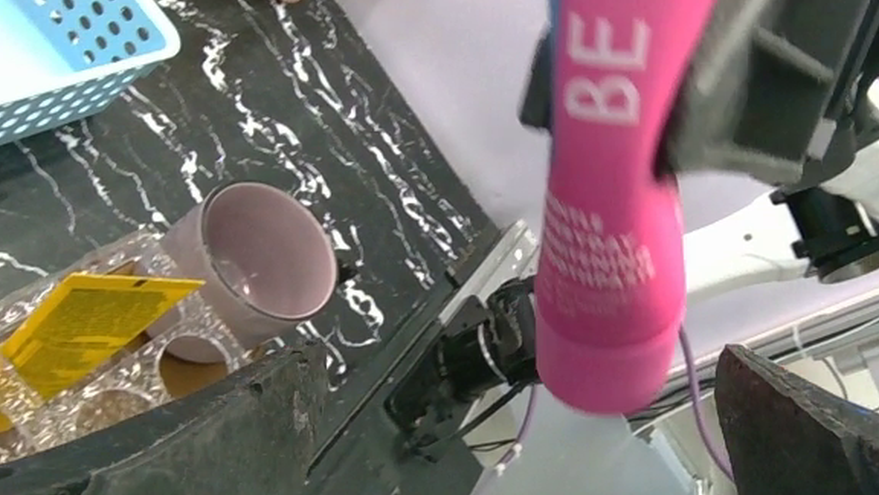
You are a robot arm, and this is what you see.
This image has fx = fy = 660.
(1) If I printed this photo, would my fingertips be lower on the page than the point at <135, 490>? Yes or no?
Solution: no
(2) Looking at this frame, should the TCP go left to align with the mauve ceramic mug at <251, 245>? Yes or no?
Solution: yes
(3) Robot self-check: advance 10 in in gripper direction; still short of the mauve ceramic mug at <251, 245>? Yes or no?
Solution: no
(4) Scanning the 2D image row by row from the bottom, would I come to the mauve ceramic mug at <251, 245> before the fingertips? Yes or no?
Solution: no
